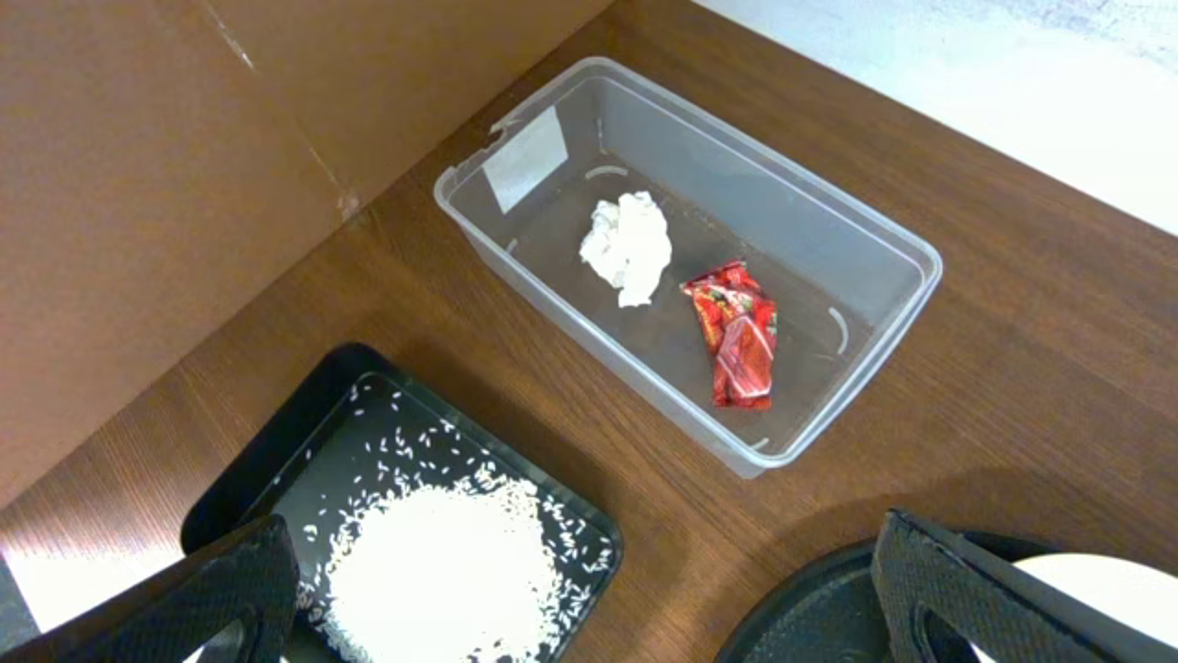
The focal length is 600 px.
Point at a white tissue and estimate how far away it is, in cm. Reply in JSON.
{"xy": [628, 245], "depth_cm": 48.3}
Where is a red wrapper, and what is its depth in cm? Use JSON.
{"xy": [733, 306], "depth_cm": 44.1}
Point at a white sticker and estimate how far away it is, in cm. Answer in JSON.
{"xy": [534, 153], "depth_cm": 50.7}
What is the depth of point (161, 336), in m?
0.486
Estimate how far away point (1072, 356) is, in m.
0.434
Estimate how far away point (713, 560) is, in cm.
40.0
